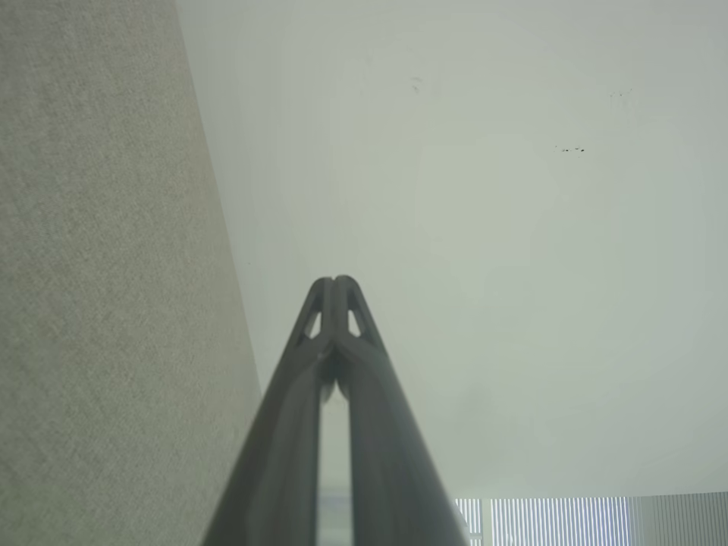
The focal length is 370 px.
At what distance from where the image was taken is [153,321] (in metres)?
0.24

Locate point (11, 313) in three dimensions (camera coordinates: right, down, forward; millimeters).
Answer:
(-143, 17, 142)

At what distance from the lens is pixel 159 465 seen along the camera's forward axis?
249 millimetres

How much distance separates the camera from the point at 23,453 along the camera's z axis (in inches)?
5.88

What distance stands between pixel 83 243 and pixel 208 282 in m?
0.15

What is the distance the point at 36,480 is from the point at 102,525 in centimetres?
6.3

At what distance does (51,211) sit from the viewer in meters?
0.16

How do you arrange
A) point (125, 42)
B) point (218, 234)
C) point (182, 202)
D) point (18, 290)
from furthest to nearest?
point (218, 234)
point (182, 202)
point (125, 42)
point (18, 290)

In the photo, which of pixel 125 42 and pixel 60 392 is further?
pixel 125 42

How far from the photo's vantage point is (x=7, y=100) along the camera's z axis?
0.14m

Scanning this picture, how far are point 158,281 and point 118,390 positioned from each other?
0.238ft

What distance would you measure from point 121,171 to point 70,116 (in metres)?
0.04

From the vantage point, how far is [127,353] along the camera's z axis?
213 mm

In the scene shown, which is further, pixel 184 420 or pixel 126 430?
pixel 184 420

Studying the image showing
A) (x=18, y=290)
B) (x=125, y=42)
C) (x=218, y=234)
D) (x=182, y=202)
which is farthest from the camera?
(x=218, y=234)

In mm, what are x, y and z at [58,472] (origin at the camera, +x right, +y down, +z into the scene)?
(-145, 95, 167)

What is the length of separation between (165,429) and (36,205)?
6.84 inches

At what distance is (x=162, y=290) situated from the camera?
25.0cm

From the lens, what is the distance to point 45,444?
6.31 inches

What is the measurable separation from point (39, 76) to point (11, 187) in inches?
2.08

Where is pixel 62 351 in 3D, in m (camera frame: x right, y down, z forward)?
(-0.142, 0.037, 0.168)

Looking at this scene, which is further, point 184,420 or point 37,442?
point 184,420

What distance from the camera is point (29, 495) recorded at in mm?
153
